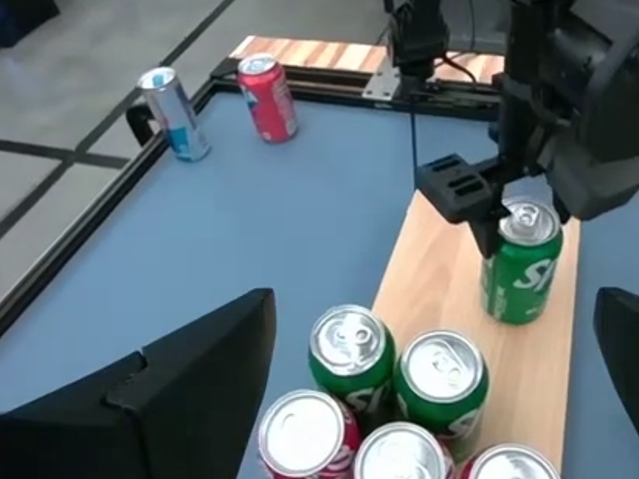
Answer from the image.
Would sliding the Sprite can at column 351, row 343 a little leftward in the image bring it nearer to the green can at column 517, row 272? no
Sweeping right in the camera image, does the gripper travel toward or away from the green can at column 517, row 272? toward
